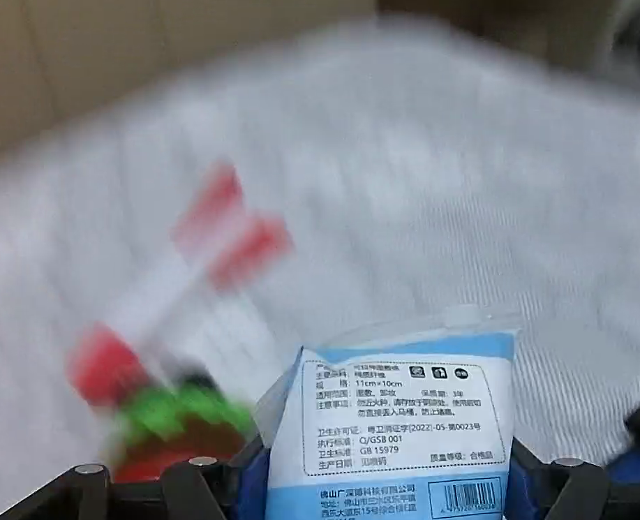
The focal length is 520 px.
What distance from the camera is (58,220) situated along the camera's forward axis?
0.486 m

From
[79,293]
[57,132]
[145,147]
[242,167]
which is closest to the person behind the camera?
[79,293]

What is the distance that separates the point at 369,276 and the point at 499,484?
0.733 ft

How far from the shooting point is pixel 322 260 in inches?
13.55

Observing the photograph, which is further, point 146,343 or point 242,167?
point 242,167

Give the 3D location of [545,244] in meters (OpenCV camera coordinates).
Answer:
(0.143, -0.012, 0.313)

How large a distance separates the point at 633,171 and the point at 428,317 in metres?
0.225

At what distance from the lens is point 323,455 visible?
0.353 feet

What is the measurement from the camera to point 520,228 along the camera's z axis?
0.330 meters

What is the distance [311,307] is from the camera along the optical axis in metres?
0.310

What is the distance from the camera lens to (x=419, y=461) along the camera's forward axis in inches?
4.11

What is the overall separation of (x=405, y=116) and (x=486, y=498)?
449mm

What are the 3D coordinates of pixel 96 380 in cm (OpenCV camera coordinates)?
(-12.6, 6.3, 26.8)

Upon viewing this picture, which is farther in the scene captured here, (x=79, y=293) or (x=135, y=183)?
(x=135, y=183)

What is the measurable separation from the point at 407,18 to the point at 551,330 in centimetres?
144.2

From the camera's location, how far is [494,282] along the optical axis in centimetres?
29.6

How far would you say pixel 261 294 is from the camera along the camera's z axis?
0.327 metres

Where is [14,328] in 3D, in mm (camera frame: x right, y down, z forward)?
(-244, 47, 362)

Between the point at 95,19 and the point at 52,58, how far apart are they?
0.080 metres

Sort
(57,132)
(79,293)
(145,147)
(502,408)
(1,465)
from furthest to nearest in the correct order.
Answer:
(57,132) > (145,147) > (79,293) > (1,465) > (502,408)

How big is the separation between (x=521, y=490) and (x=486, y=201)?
28.8 centimetres

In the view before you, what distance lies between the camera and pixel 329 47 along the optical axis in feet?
2.495

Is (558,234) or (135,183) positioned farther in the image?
(135,183)
